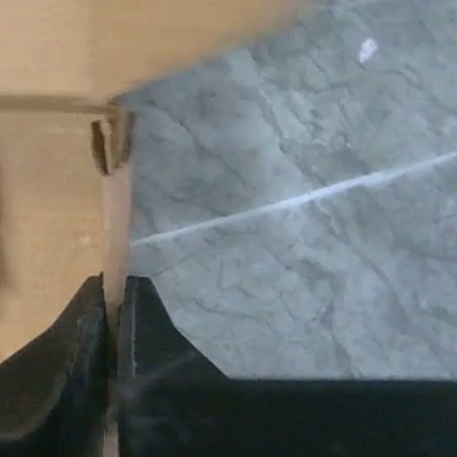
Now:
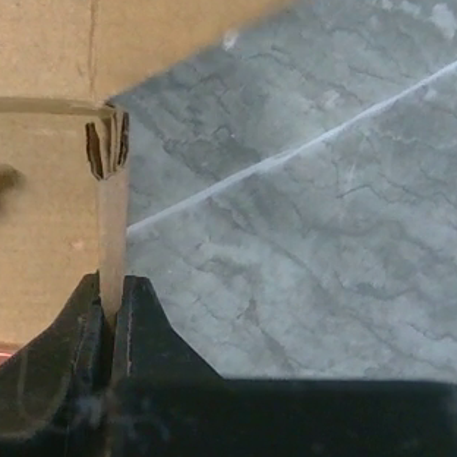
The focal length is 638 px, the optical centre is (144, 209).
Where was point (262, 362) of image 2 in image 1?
[326, 367]
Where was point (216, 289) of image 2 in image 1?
[298, 289]
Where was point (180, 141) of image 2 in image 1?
[297, 142]
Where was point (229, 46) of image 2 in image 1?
[363, 57]
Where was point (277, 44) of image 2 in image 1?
[411, 63]
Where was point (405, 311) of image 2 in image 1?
out of view
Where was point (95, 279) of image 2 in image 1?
on the gripper
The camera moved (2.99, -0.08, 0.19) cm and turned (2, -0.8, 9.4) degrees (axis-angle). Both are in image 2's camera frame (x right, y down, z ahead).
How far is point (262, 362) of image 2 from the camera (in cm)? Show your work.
Same point in image 1: (326, 367)
Lens distortion: small
With the camera's turn undone = (326, 367) rotated by (-2, 0.8, -9.4) degrees = (363, 358)
Shift in x = 363 − 262 = 101 px
Pixels from centre = 363 − 144 = 219 px
Depth = (focal length × move right − pixels from centre × move ahead) ÷ shift = (638 × 2.99 − 219 × 0.19) ÷ 101 = (1907.62 − 41.61) ÷ 101 = 1866.01 ÷ 101 = 18.5 cm
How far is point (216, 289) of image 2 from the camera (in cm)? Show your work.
Same point in image 1: (298, 289)
Lens distortion: small
With the camera's turn undone = (298, 289) rotated by (-2, 0.8, -9.4) degrees = (321, 285)
Shift in x = 321 − 216 = 105 px
Pixels from centre = 321 − 144 = 177 px
Depth = (focal length × move right − pixels from centre × move ahead) ÷ shift = (638 × 2.99 − 177 × 0.19) ÷ 105 = (1907.62 − 33.63) ÷ 105 = 1873.99 ÷ 105 = 17.8 cm
